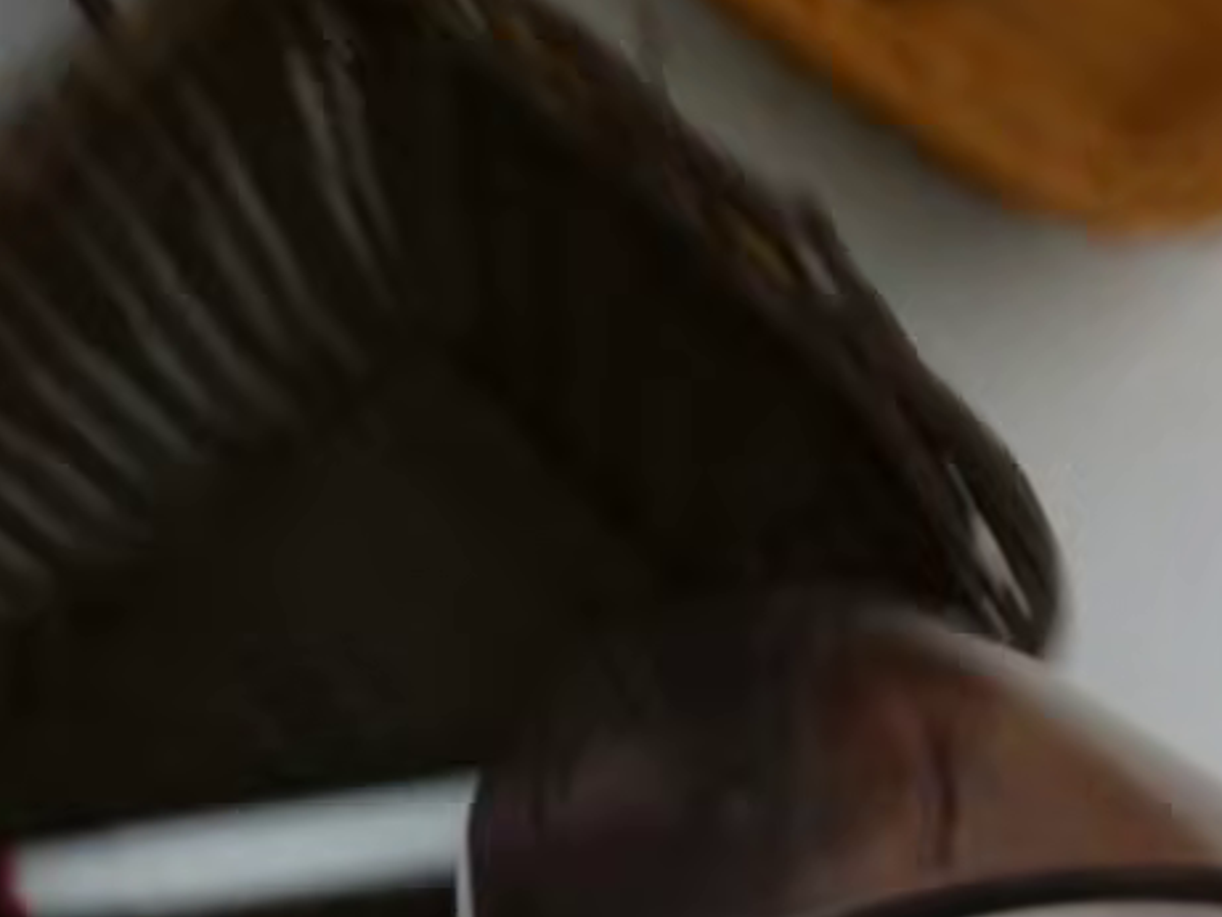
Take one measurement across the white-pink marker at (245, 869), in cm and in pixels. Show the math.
Physical span ≈ 2.1 cm
Edges: (236, 810), (251, 907)
Span in the image = √((251 - 236)² + (907 - 810)²) = 98 px
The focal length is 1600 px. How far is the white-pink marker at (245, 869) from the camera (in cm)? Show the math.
Distance from the camera = focal length × physical span / span in the image = 1600 × 2.1 / 98 = 34.3 cm
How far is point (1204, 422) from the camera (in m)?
0.323
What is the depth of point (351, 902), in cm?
33.9
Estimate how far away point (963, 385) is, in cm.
33.4
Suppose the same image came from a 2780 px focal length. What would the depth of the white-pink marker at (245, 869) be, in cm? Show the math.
Distance from the camera = focal length × physical span / span in the image = 2780 × 2.1 / 98 = 59.6 cm
